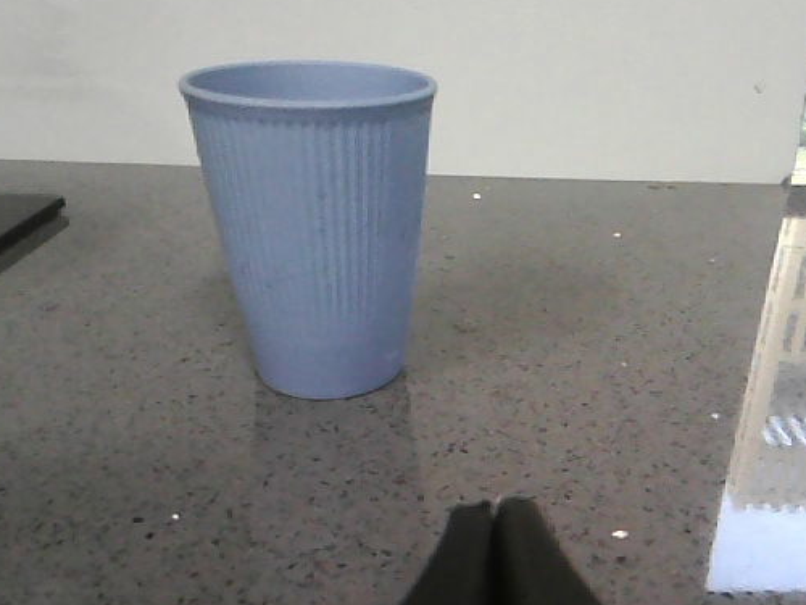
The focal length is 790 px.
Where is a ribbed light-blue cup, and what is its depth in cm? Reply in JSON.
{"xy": [315, 225], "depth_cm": 24.8}
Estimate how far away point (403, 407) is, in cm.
28.6
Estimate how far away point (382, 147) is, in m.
0.244
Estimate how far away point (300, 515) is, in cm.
23.1
